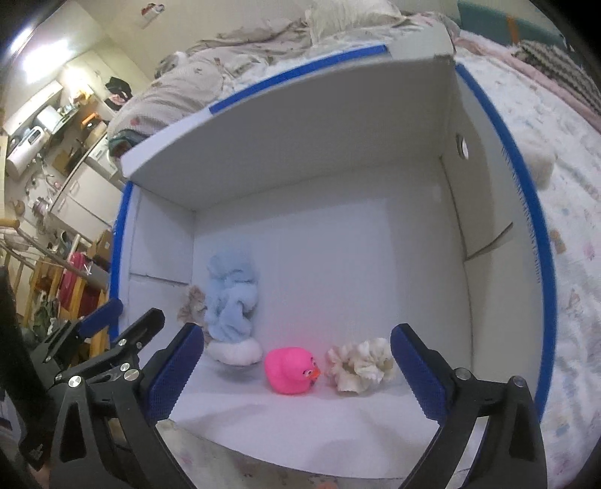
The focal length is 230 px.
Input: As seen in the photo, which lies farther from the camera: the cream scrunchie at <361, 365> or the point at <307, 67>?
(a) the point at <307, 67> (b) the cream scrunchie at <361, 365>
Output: a
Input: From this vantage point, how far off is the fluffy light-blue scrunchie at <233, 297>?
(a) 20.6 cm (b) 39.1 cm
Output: a
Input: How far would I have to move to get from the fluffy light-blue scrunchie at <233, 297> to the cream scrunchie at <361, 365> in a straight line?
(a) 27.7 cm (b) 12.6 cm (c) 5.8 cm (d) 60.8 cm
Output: b
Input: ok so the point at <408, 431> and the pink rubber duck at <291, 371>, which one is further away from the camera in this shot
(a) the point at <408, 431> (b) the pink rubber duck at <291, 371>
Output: b
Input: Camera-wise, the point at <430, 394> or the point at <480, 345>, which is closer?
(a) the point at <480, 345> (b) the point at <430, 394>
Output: b
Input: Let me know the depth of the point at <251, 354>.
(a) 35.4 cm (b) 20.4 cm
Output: b
